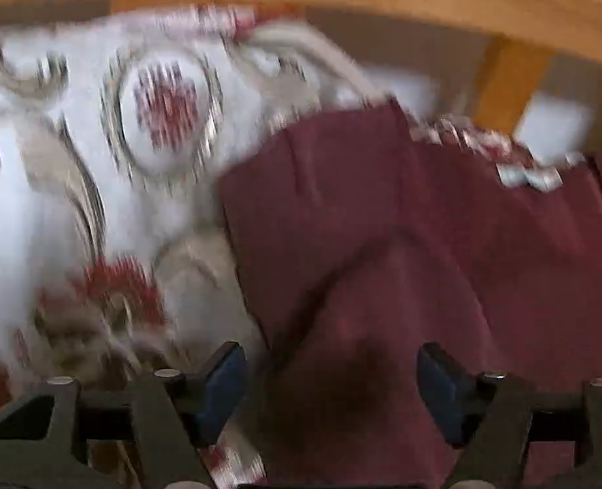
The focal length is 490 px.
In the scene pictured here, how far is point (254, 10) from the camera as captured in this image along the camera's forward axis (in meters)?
0.260

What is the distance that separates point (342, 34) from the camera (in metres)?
0.294

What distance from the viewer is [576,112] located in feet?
1.220

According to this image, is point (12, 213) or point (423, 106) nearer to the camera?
point (12, 213)

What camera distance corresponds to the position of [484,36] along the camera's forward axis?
30.6cm

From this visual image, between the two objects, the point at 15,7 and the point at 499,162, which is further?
the point at 499,162

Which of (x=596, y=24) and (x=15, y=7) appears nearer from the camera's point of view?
(x=15, y=7)

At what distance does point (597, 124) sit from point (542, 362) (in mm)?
276

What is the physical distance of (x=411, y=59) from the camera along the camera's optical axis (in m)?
0.316

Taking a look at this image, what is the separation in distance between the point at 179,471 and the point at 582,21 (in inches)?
14.65

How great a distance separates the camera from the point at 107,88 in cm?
20.1

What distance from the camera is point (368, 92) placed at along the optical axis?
304mm

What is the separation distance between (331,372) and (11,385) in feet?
0.395

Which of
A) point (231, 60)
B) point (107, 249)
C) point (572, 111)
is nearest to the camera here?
point (107, 249)

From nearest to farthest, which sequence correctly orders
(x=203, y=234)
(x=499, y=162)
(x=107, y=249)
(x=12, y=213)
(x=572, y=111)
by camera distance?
(x=12, y=213)
(x=107, y=249)
(x=203, y=234)
(x=499, y=162)
(x=572, y=111)

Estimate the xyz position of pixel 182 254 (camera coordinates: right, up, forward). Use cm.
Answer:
(-5.2, -0.4, 20.8)

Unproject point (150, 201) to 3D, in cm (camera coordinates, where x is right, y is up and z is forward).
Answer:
(-6.5, 1.8, 20.4)

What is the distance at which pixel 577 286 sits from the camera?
10.23 inches

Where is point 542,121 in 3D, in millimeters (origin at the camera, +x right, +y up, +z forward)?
(206, 105, 373)

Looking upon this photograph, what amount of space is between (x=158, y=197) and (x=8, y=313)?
0.275ft

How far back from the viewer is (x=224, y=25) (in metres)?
0.251

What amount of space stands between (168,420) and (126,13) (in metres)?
0.239

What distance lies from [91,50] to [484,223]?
24.0 centimetres
